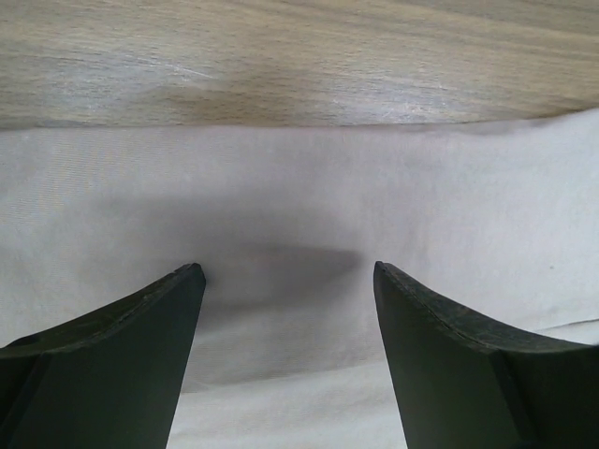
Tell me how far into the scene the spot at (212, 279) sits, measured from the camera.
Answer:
Roughly 15 cm from the viewpoint.
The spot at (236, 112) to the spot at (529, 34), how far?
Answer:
approx 13 cm
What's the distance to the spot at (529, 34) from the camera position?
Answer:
15 cm, roughly.
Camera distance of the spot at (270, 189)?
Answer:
About 15 cm from the camera.
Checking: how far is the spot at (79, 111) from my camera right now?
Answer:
It's 13 cm away.
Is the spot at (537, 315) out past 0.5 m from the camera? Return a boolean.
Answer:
false
